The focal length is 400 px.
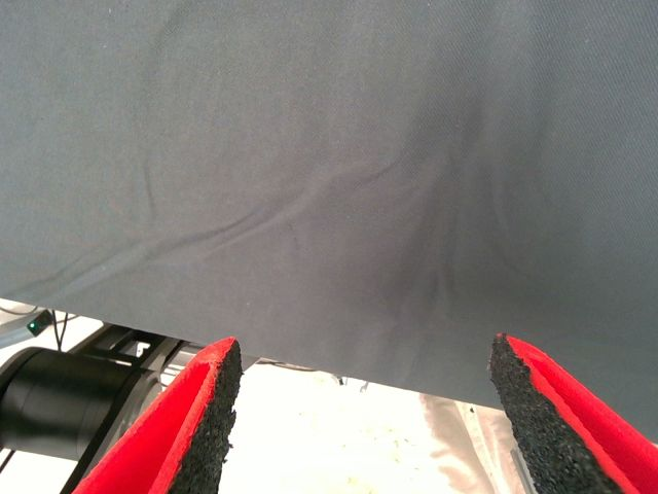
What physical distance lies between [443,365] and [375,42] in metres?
0.181

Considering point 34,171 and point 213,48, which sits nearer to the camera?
point 213,48

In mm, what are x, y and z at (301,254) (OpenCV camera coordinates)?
(-16, 0, 215)

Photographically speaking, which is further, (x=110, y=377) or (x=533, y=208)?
(x=110, y=377)

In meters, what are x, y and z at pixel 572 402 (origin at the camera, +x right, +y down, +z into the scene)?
(0.045, 0.028, 0.074)

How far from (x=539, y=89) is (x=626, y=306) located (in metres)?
0.131

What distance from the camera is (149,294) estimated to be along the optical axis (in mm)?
230

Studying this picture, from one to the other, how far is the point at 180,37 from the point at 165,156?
0.179ft

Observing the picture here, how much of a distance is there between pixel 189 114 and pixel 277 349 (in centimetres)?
14.1

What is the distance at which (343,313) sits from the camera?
0.229 metres

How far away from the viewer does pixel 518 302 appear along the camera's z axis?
0.219 meters

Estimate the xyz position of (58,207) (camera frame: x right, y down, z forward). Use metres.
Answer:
(-0.145, -0.025, 0.208)

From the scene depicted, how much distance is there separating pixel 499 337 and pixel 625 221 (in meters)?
0.151

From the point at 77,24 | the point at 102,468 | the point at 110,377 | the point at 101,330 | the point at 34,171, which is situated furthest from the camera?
the point at 101,330

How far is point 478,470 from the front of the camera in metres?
1.019

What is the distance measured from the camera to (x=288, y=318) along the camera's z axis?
0.233 m

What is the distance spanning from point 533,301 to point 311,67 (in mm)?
168

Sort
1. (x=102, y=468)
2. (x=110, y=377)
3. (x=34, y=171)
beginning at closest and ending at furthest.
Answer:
(x=102, y=468) < (x=34, y=171) < (x=110, y=377)

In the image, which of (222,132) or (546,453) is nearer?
(546,453)

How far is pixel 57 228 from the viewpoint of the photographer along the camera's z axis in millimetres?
213

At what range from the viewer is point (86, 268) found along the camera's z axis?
224mm

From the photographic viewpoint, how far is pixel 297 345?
0.241 m

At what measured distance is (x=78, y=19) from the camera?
0.554 feet
